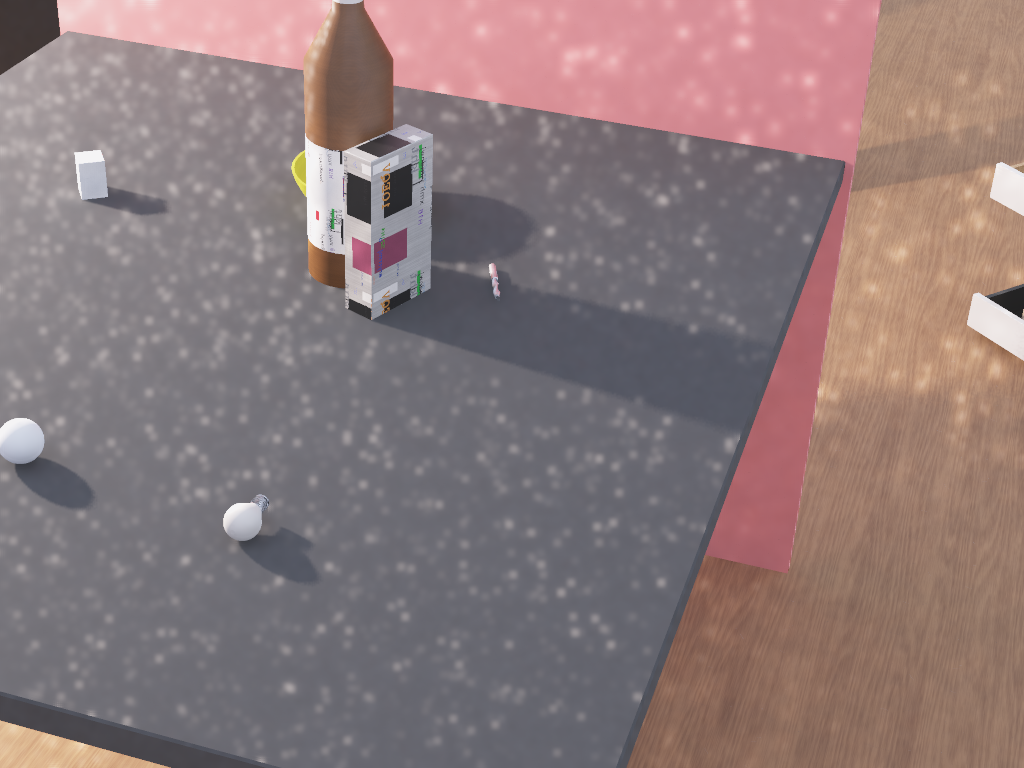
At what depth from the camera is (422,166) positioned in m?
1.701

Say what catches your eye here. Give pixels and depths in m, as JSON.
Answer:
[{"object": "block", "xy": [91, 174], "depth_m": 1.914}, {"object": "box", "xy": [388, 220], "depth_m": 1.691}]

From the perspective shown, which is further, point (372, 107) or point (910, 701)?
point (910, 701)

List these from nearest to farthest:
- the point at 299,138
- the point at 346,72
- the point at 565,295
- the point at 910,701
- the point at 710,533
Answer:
the point at 710,533 → the point at 346,72 → the point at 565,295 → the point at 299,138 → the point at 910,701

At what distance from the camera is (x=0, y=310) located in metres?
1.718

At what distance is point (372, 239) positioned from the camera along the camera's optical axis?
1682mm

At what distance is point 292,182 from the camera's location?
1.985m

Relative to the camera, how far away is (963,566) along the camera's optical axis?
2.466 meters

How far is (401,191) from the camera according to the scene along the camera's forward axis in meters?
1.690

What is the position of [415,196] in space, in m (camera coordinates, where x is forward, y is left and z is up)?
(1.710, 0.095, 0.186)

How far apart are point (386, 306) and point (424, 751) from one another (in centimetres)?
61.8

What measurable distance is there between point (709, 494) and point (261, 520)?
387mm

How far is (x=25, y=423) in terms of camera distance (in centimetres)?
148.5

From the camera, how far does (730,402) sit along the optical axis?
163.0cm

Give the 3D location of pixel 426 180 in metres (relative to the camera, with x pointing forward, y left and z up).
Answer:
(1.715, 0.085, 0.202)

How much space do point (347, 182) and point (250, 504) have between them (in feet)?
1.279

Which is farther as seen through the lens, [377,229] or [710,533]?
[377,229]

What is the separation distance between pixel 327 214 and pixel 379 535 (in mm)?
432
